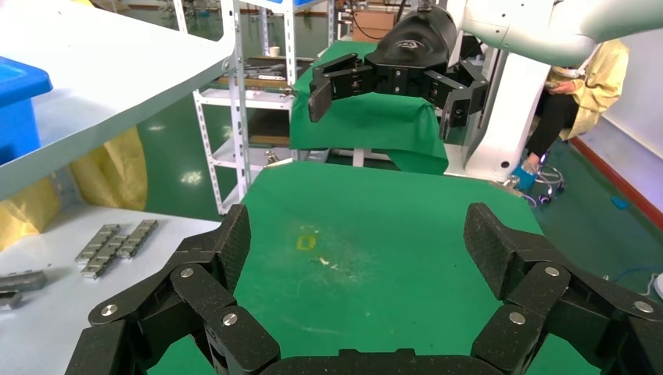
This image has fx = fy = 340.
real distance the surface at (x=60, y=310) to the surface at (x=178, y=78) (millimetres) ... 445
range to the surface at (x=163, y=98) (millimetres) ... 425
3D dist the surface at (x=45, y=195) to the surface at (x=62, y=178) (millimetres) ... 52
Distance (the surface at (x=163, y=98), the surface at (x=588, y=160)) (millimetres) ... 3271
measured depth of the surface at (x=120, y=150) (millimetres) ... 732
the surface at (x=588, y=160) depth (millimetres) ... 2748
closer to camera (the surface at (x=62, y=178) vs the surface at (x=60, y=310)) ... surface at (x=60, y=310)
